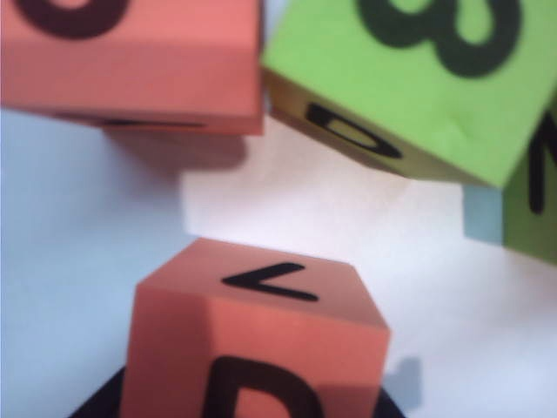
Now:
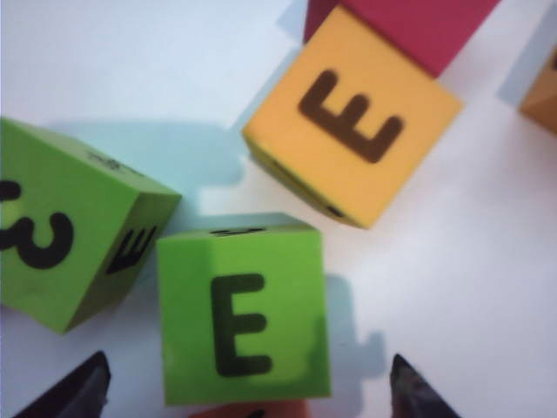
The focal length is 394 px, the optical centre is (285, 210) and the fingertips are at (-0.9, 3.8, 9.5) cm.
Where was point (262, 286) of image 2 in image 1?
out of view
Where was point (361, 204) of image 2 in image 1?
out of view
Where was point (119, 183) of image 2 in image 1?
out of view
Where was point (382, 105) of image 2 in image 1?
out of view
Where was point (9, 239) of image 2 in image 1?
[421, 27]
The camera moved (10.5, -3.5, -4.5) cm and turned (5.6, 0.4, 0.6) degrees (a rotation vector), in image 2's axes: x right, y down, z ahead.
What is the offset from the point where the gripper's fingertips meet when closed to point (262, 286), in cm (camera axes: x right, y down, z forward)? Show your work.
Same point in image 1: out of view, so can't triangulate
Estimated depth ≈ 12.2 cm
Right of the camera = (x − centre x) × depth / focal length = (262 − 285) × 12.2 / 394 = -0.7 cm
Down from the camera = (y − centre y) × depth / focal length = (286 − 210) × 12.2 / 394 = 2.4 cm
From the fingertips = (right, down, depth) − fingertips = (-0.7, 2.4, 12.2) − (-0.9, 3.8, 9.5) = (0.2, -1.4, 2.7) cm
Would the fingertips close on that exact spot? no
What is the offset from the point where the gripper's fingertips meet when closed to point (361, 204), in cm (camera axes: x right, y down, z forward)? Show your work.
Same point in image 1: out of view, so can't triangulate
Estimated depth ≈ 12.3 cm
Right of the camera = (x − centre x) × depth / focal length = (361 − 285) × 12.3 / 394 = 2.4 cm
Down from the camera = (y − centre y) × depth / focal length = (204 − 210) × 12.3 / 394 = -0.2 cm
From the fingertips = (right, down, depth) − fingertips = (2.4, -0.2, 12.3) − (-0.9, 3.8, 9.5) = (3.3, -4.0, 2.8) cm
Would the fingertips close on that exact spot? no
